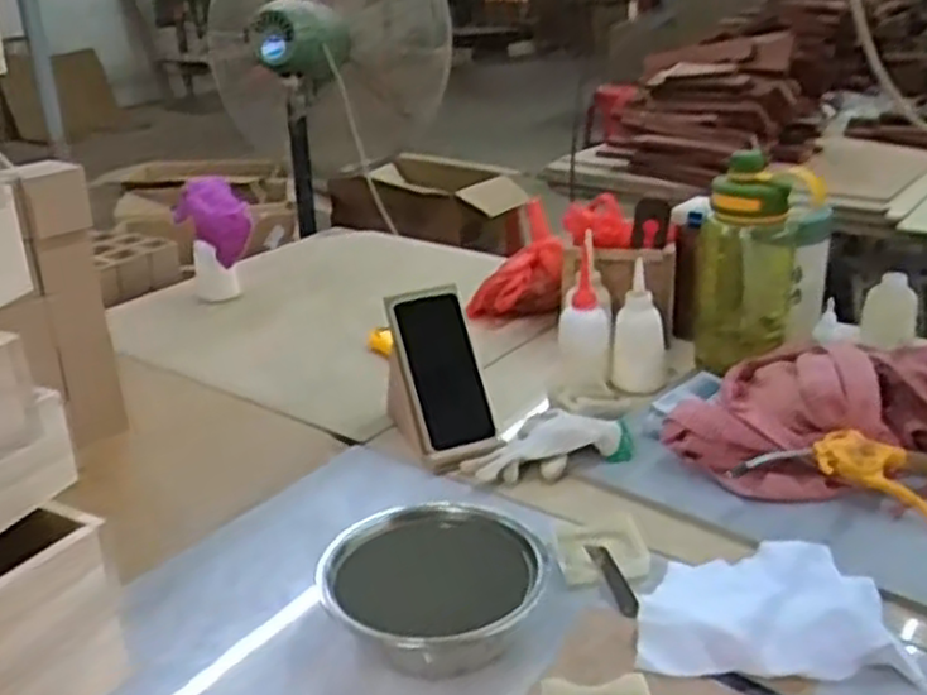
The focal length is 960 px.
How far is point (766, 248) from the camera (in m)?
1.049
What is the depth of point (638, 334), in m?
1.099
